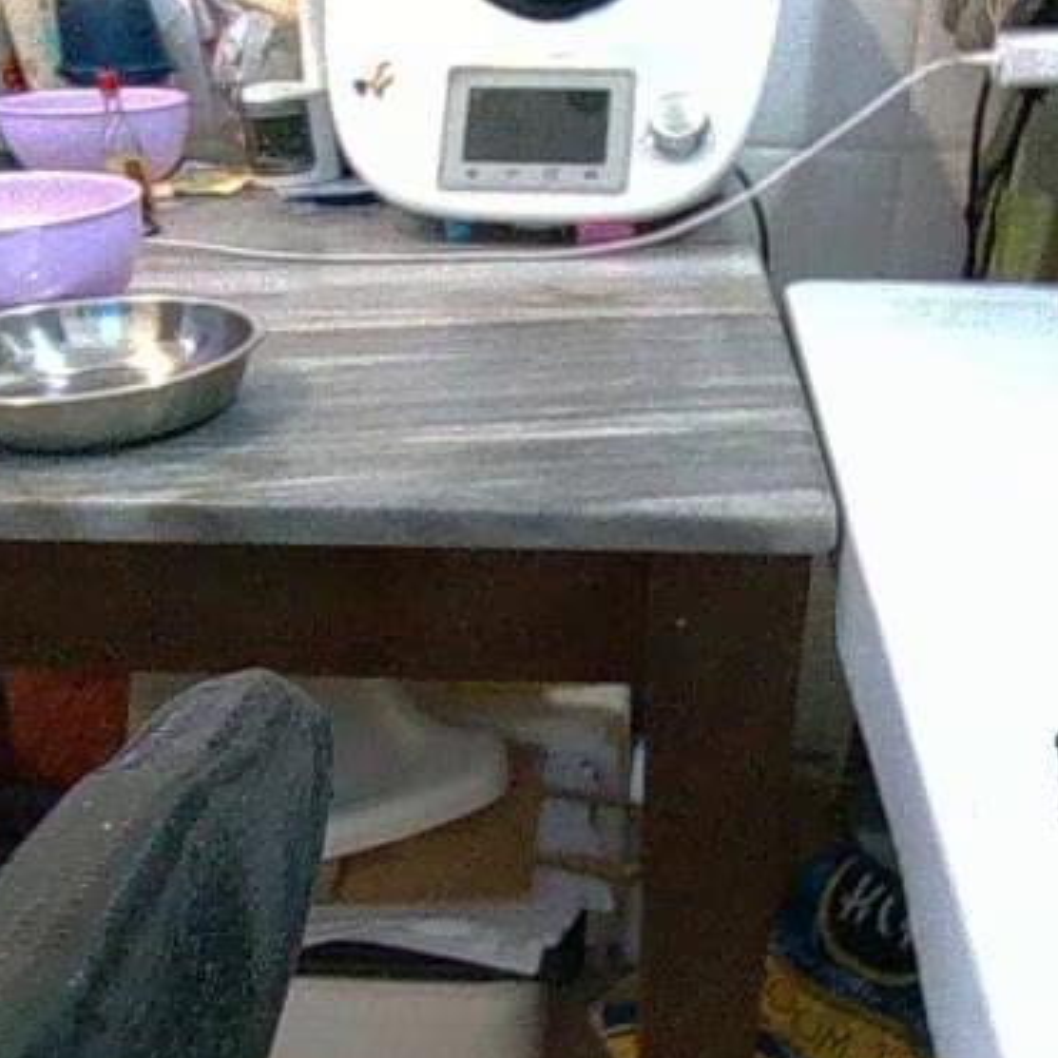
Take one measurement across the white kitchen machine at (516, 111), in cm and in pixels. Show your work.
Actual size ~ 26.5 cm
Endpoints: (335, 111), (754, 111)
Size in pixels = 754 - 335 = 419 px
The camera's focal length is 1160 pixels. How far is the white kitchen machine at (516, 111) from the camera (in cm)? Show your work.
Depth = focal length * actual size / size in pixels = 1160 * 26.5 / 419 = 73.4 cm
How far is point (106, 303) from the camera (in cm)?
51.0
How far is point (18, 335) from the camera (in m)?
0.499
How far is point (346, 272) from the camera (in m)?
0.679
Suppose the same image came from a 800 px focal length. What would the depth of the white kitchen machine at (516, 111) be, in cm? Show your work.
Depth = focal length * actual size / size in pixels = 800 * 26.5 / 419 = 50.6 cm
